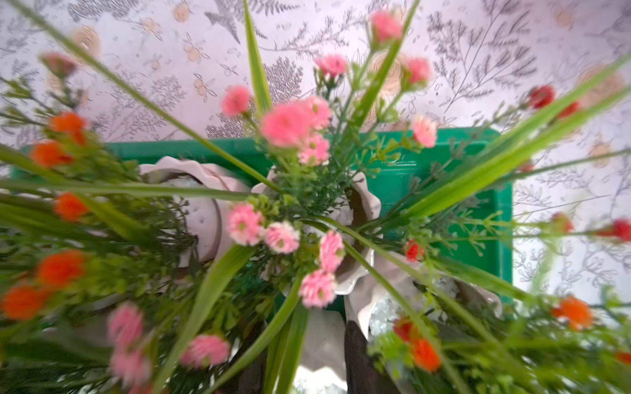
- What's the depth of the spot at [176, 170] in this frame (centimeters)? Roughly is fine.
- About 14 centimeters.
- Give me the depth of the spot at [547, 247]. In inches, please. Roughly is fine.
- About 8 inches.
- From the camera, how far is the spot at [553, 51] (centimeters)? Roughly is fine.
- About 19 centimeters.
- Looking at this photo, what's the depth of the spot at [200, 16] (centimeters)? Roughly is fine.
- About 22 centimeters.
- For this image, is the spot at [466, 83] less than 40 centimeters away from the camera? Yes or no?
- Yes.
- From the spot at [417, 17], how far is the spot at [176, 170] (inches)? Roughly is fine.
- About 9 inches.
